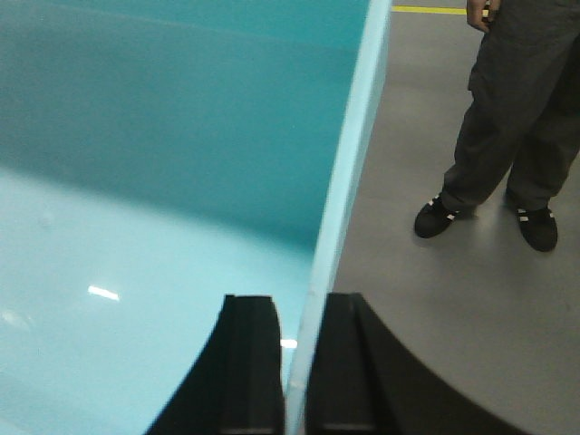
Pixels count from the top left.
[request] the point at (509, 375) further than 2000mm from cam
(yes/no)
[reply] No.
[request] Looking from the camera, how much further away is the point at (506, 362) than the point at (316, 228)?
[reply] 894mm.
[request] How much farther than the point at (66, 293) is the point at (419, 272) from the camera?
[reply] 1067mm.
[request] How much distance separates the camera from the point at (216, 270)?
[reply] 223mm.
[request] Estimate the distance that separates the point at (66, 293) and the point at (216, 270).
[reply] 74mm.
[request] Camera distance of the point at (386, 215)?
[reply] 1425mm.
